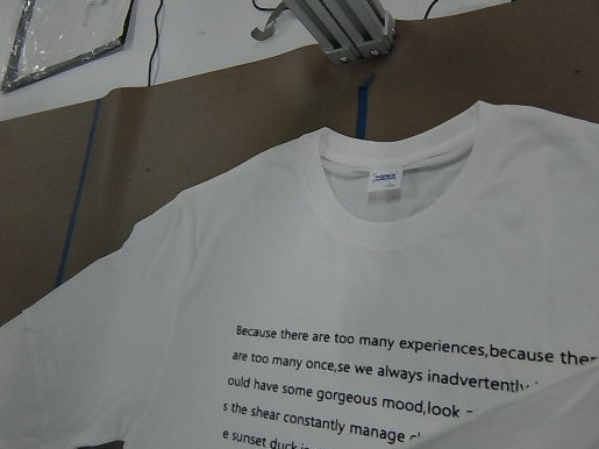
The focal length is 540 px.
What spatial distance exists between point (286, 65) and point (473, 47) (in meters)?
0.200

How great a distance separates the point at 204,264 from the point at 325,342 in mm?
165

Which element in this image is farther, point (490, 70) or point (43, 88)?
point (43, 88)

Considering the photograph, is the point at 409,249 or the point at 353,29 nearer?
the point at 409,249

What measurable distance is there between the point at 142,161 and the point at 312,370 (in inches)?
13.67

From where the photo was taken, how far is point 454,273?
423mm

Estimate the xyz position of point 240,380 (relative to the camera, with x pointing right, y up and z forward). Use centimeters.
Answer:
(-5.4, -14.3, 49.6)

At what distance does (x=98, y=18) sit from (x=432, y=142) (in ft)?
2.592

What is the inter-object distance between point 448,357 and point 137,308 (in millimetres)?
341

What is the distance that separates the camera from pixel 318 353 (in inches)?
18.26

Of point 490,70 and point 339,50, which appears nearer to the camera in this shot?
point 490,70

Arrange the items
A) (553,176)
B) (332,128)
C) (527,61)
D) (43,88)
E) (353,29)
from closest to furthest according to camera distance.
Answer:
(553,176), (527,61), (353,29), (332,128), (43,88)

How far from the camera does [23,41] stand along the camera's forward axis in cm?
112.5

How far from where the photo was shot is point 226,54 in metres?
0.797

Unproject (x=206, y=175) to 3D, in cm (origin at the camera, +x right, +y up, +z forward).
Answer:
(-10.3, 5.5, 59.7)

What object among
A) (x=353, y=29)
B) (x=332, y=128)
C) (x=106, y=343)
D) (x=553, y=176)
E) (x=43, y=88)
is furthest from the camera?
(x=43, y=88)

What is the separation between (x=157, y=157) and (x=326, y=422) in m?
0.371

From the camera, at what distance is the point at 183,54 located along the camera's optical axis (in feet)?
2.785

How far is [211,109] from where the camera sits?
62.3cm

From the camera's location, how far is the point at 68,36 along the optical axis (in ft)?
3.415

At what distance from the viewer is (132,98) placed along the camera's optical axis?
2.314 feet

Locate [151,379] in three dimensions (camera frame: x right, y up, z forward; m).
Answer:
(-0.149, -0.157, 0.550)

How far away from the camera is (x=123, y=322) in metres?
0.595
